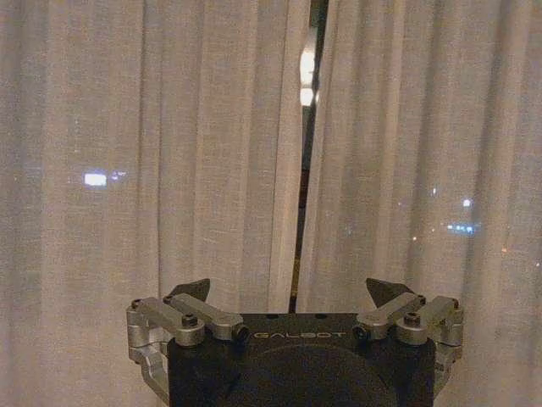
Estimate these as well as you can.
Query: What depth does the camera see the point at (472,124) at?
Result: 721 millimeters
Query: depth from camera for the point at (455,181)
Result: 726 millimeters
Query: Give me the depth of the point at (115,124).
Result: 691 millimeters
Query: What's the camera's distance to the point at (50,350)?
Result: 721 millimeters
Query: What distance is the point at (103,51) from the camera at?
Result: 678 millimeters
